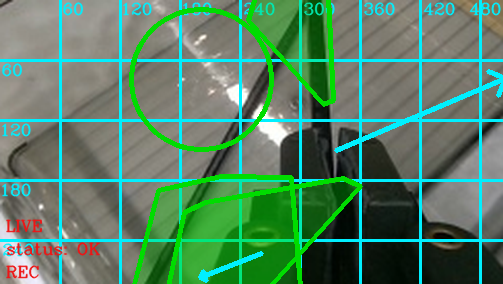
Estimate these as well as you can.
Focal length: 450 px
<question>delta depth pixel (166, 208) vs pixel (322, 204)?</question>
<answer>140 millimetres</answer>
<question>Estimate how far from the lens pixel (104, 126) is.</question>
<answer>232 millimetres</answer>
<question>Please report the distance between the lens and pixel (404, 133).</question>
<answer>215 millimetres</answer>
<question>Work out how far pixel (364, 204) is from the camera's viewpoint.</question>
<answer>72 millimetres</answer>
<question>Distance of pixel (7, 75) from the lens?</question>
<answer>197 millimetres</answer>
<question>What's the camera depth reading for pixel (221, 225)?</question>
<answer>205 millimetres</answer>
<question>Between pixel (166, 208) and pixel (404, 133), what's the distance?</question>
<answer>120 millimetres</answer>
